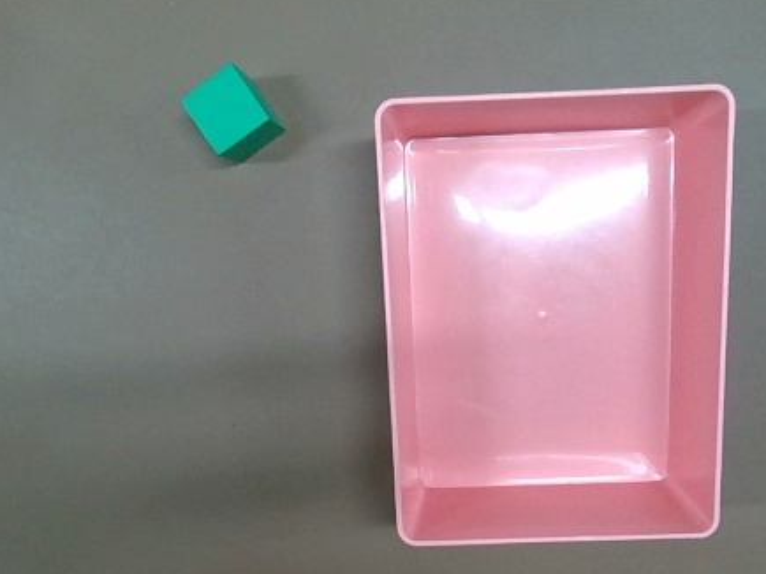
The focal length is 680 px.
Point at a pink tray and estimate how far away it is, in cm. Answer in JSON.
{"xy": [699, 312], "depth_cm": 51.2}
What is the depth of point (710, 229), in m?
0.49
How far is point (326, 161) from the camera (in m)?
0.56
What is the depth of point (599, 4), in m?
0.53
